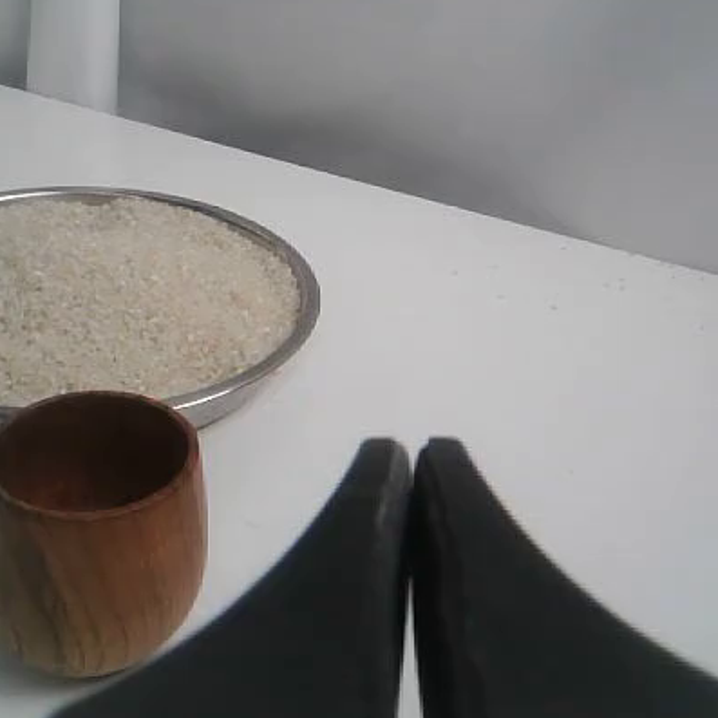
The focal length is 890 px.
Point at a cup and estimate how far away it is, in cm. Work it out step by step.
Position in the image: (89, 532)
Edges: (89, 391), (89, 677)
Apparent span = 677 − 391 = 286 px
Actual span ≈ 9.4 cm
Distance = focal length × actual span / apparent span = 890 × 9.4 / 286 = 29.3 cm
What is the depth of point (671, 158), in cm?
68.9
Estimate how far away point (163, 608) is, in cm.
29.3
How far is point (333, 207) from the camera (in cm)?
70.2
